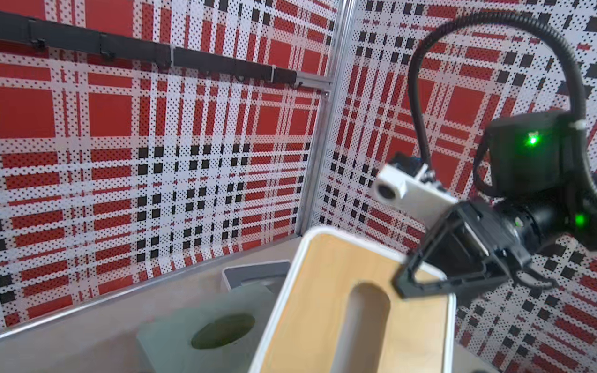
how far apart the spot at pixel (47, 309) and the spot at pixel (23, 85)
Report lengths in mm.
395 mm
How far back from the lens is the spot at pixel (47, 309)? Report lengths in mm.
The spot at pixel (47, 309) sits about 611 mm away.
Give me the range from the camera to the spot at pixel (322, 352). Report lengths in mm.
199 mm or so.
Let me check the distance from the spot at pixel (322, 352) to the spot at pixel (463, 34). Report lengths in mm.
Best guess: 734 mm.
